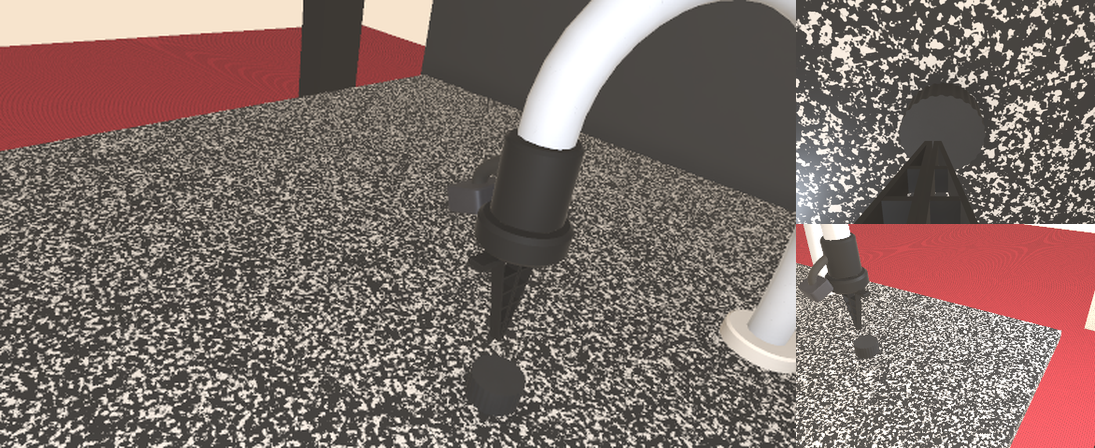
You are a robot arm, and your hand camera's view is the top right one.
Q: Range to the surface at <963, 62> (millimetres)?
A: about 167 millimetres
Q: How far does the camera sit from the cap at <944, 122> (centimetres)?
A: about 15.3 centimetres
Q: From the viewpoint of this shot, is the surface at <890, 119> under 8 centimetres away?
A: no
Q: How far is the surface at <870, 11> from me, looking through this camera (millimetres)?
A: about 157 millimetres
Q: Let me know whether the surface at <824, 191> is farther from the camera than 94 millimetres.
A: yes
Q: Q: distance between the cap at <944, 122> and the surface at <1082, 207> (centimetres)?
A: about 14.6 centimetres
